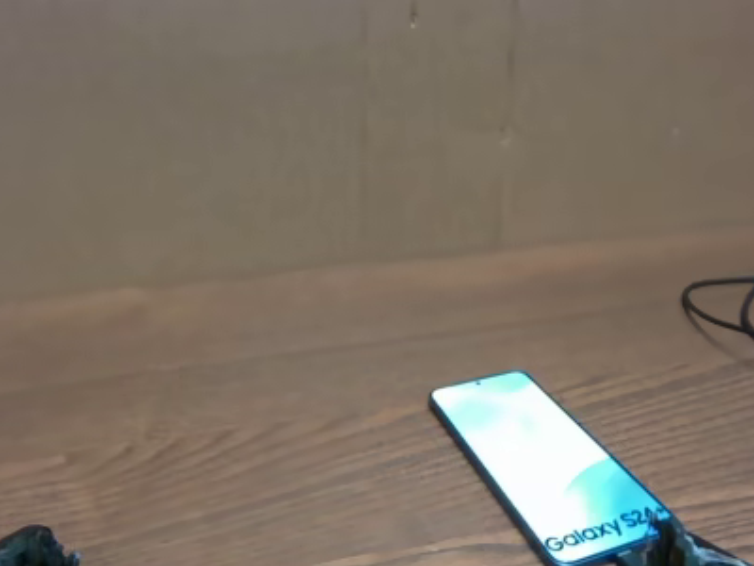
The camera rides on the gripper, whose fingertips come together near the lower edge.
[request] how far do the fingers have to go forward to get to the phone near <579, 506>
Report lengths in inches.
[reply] The axial distance from the jaws to the phone near <579, 506> is 7.2 inches.
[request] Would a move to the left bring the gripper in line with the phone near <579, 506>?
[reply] no
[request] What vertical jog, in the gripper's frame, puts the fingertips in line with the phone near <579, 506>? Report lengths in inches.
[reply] For the arm to point straight at the phone near <579, 506>, its up/down shift in the tool frame is 5.9 inches down.
